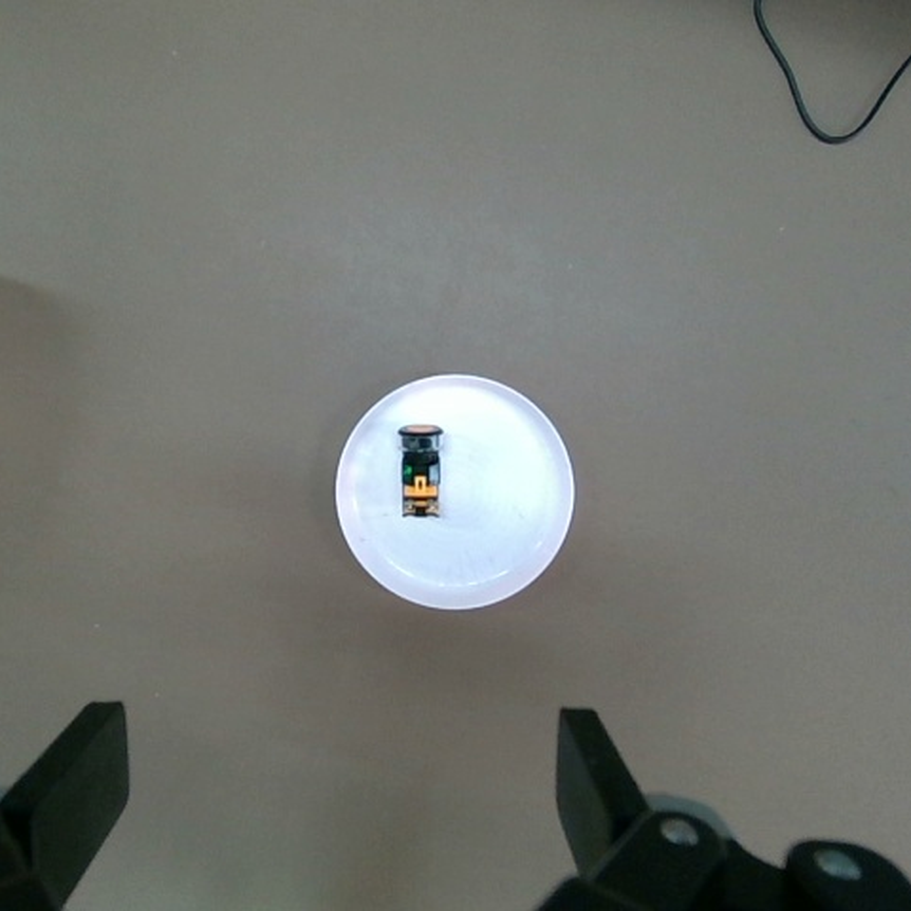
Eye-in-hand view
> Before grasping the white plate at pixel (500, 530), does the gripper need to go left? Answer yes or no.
no
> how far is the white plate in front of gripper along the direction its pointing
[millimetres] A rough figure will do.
It's 419 mm.
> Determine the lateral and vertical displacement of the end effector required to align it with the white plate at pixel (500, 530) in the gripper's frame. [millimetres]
The gripper should go 96 mm to the right and 46 mm down.
